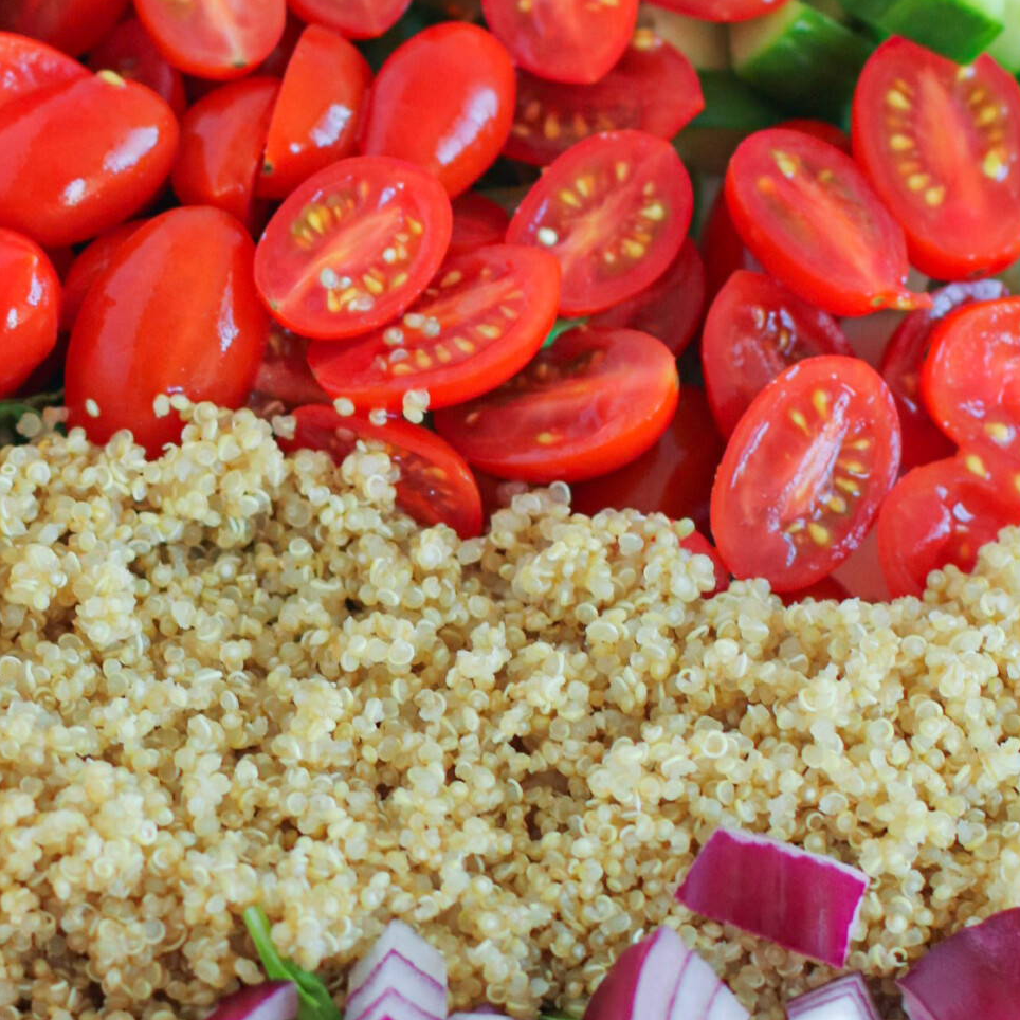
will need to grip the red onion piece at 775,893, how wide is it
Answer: 1.0 cm.
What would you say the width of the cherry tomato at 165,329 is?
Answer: 2.2 cm.
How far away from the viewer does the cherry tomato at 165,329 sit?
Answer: 36.4 cm.
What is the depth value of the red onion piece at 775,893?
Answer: 33.7 cm.
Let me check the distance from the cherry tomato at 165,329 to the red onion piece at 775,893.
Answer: 9.6 cm.
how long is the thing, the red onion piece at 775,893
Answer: 1.9 cm.
